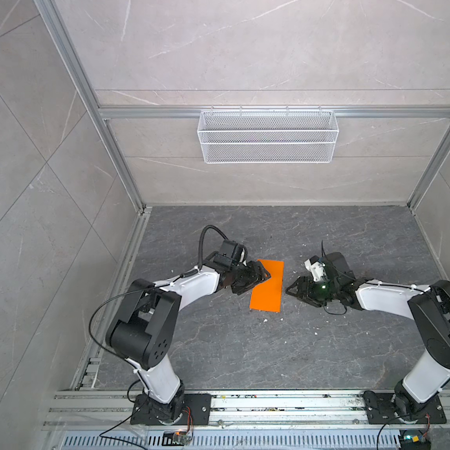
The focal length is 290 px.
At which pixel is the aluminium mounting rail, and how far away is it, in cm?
(83, 408), 76.3 cm
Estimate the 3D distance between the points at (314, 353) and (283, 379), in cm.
11.8
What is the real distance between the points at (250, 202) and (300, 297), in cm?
56.9
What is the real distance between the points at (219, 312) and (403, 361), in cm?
56.9
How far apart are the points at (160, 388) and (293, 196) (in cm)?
87.4
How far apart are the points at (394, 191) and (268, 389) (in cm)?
93.1
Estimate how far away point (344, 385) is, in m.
0.792
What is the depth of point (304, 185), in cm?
120.3
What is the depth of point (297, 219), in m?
1.191
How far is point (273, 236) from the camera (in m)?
1.124
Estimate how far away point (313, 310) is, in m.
0.933
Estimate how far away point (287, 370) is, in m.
0.816
